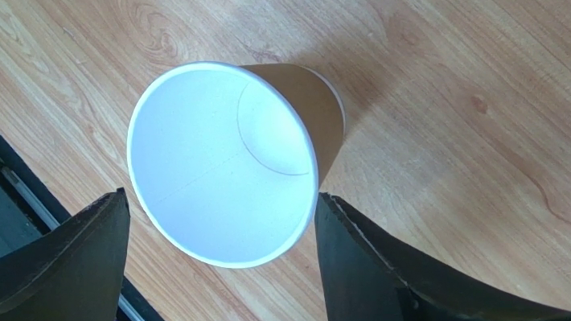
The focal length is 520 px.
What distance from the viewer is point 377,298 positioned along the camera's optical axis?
0.300 feet

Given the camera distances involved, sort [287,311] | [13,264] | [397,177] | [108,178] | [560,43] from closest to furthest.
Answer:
[13,264], [560,43], [397,177], [287,311], [108,178]

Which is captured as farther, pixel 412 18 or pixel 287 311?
pixel 287 311

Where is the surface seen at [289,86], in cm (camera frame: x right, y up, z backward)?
(0.1, 3.0, -21.4)

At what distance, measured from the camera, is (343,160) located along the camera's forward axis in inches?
11.45

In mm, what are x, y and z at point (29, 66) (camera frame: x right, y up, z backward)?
(-187, 69, -358)

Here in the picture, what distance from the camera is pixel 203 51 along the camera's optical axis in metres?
0.302

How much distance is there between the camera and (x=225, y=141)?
0.945 ft

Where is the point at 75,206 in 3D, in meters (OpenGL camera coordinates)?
(-0.161, -0.035, -0.382)

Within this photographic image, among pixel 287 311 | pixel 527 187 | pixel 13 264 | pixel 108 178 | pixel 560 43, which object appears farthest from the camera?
pixel 108 178

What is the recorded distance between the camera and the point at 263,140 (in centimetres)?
30.0

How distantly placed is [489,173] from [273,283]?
146 millimetres

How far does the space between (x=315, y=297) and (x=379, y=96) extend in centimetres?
13.0

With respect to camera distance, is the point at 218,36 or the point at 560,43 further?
the point at 218,36

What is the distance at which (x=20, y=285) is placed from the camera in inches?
3.09

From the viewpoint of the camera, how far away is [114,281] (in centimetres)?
12.8

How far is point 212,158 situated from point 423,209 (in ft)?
0.373

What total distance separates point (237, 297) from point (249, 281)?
0.016 meters

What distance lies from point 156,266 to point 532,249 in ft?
0.775

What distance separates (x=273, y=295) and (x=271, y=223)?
0.108m

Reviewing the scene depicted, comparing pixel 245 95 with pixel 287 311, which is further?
pixel 287 311

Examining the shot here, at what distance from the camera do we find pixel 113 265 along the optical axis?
0.128m

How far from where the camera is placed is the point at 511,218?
268mm
